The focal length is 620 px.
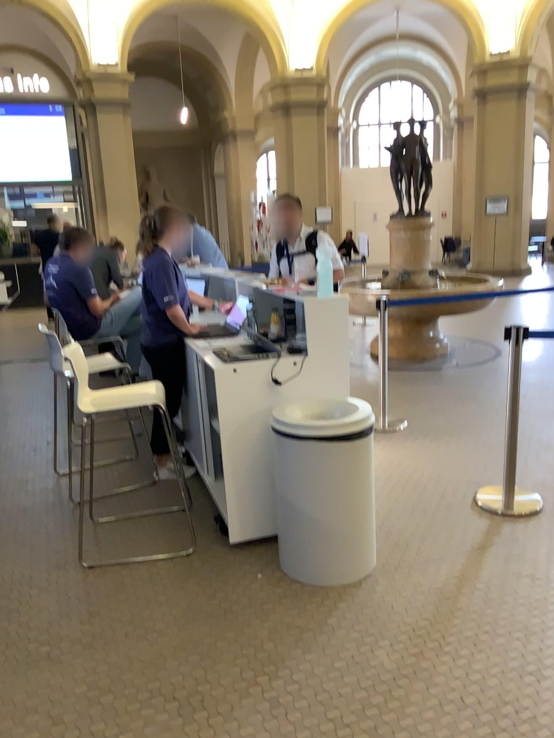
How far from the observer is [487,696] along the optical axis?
2022 millimetres

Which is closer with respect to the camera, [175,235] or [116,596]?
[116,596]

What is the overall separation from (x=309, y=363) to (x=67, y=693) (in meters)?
1.69

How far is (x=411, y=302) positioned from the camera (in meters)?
4.70

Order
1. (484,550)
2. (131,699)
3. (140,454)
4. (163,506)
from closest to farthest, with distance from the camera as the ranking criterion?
(131,699) < (484,550) < (163,506) < (140,454)

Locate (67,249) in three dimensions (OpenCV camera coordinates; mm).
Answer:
(-1497, -852, 4431)

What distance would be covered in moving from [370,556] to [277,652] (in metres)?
0.65

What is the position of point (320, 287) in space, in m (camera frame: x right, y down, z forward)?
(0.22, -0.40, 3.03)

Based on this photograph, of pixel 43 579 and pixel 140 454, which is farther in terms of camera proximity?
pixel 140 454

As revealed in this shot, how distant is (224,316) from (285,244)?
31.8 inches

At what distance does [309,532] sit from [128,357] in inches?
90.1

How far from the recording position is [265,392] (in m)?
2.95

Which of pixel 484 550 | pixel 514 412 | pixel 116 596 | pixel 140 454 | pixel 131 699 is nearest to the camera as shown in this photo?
pixel 131 699

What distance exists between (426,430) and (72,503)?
2.44 meters

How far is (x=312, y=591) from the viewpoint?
8.65 ft

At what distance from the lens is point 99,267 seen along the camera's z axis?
192 inches

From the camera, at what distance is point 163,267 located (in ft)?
11.3

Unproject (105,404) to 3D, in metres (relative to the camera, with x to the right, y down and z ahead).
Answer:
(-0.82, 0.17, 2.97)

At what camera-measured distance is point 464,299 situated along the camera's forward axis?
4823mm

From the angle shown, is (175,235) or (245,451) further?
(175,235)

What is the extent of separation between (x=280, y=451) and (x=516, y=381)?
4.42 ft

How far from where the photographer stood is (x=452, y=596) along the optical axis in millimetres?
2526

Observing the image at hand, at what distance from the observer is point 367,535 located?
8.78 ft
